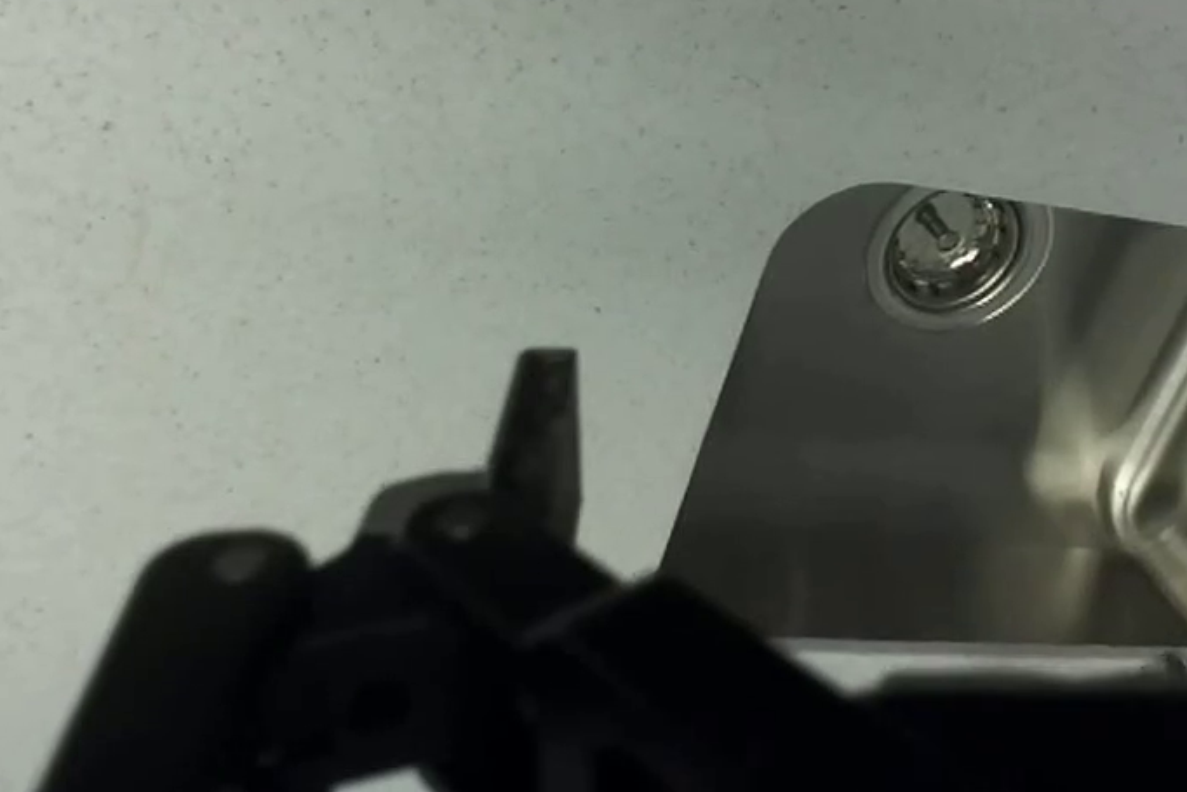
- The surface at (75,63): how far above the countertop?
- 0.0 cm.
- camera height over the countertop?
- 42.5 cm.
